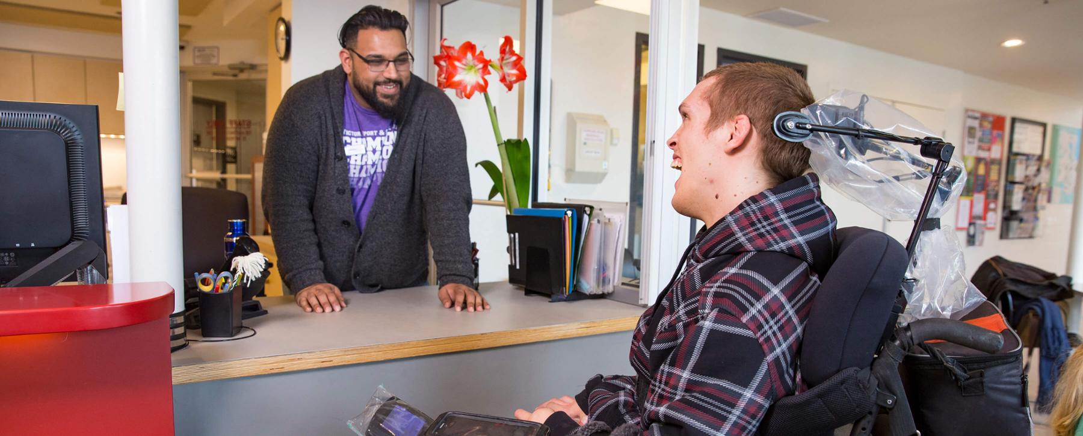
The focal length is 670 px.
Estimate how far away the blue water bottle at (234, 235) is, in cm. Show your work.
Opposite edges: (229, 219), (230, 255)
Real size ≈ 8.2 cm
Size in the image = √((230 - 229)² + (255 - 219)²) = 36 px
Distance = focal length × real size / size in the image = 670 × 8.2 / 36 = 152.6 cm
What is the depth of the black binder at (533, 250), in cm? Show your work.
Opposite edges: (537, 215), (537, 294)
Real size ≈ 24.5 cm
Size in the image = 294 - 215 = 79 px
Distance = focal length × real size / size in the image = 670 × 24.5 / 79 = 207.8 cm
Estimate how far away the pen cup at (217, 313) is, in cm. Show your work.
Opposite edges: (220, 292), (220, 338)
Real size ≈ 9.5 cm
Size in the image = 338 - 292 = 46 px
Distance = focal length × real size / size in the image = 670 × 9.5 / 46 = 138.4 cm
